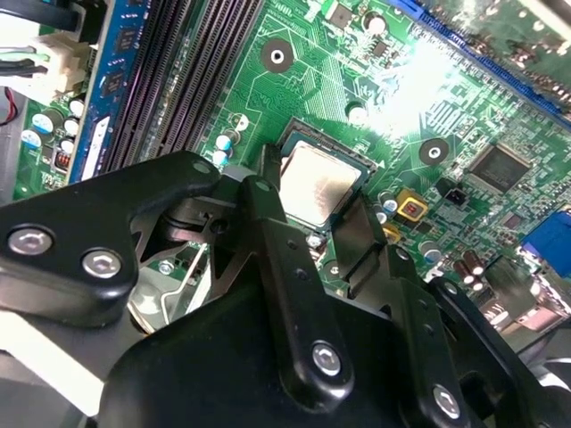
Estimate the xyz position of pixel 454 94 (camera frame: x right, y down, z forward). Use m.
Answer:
(0.066, -0.046, 0.136)

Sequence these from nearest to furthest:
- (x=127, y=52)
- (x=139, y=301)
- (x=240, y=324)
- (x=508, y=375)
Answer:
(x=240, y=324), (x=508, y=375), (x=127, y=52), (x=139, y=301)

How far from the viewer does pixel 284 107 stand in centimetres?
14.1

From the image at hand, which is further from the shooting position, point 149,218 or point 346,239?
point 346,239

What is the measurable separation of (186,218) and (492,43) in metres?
0.098

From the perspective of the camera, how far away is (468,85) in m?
0.134

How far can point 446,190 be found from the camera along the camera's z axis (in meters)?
0.156

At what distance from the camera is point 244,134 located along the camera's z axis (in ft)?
0.485

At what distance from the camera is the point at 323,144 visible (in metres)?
0.145

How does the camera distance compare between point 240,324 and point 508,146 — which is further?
point 508,146

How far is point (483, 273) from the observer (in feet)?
0.555

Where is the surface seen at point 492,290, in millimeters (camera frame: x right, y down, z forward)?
(110, 41, 185)

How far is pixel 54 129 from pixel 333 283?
0.482ft

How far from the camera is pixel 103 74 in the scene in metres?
0.109

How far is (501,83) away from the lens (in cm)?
13.0

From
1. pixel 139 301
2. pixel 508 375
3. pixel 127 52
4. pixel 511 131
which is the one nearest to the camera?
pixel 508 375

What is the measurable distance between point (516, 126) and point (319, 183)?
8.2cm

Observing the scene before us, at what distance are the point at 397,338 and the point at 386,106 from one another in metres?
0.092

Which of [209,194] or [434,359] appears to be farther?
[209,194]

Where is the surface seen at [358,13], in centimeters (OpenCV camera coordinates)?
(2.6, -7.0, 12.3)

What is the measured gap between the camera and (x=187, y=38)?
12.7 cm

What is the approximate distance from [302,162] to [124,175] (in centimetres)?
7.7

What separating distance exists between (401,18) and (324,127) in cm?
4.7
